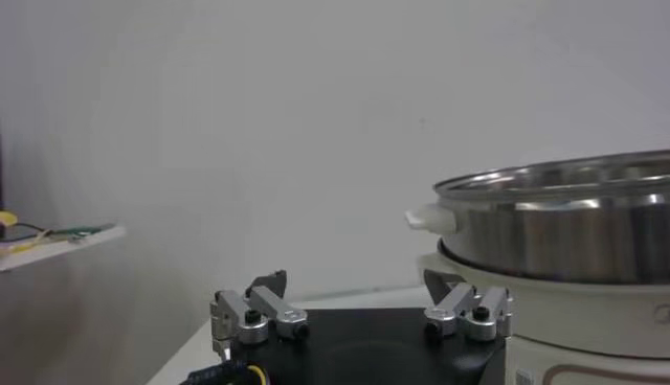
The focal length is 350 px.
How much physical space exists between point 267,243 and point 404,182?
0.30m

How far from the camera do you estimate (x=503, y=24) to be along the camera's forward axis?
63.1 centimetres

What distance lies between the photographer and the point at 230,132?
696 mm

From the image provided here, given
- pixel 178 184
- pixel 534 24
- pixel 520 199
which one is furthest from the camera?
pixel 178 184

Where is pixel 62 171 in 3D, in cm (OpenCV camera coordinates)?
(-59.7, -5.3, 73.5)

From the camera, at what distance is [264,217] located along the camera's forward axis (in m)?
0.71

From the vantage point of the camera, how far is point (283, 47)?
66.9cm

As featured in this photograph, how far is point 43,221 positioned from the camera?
74.8 cm

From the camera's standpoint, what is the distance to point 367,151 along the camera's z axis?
0.68m

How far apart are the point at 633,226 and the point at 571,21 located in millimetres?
561

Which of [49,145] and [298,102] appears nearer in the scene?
[298,102]

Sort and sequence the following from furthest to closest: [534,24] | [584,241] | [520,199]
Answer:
[534,24] > [520,199] > [584,241]

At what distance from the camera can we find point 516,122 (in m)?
0.65

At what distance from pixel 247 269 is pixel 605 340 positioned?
24.05 inches

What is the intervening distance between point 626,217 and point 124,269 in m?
0.85

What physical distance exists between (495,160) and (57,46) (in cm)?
91.9

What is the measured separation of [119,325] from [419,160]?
74.5 cm

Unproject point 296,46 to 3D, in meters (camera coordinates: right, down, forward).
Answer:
(-0.081, -0.290, 0.667)

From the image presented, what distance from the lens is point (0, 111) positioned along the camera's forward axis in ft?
2.40

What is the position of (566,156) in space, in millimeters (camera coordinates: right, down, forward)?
(433, -75, 646)

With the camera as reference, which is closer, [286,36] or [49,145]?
[286,36]

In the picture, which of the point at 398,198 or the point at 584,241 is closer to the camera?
the point at 584,241

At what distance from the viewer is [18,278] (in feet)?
2.54
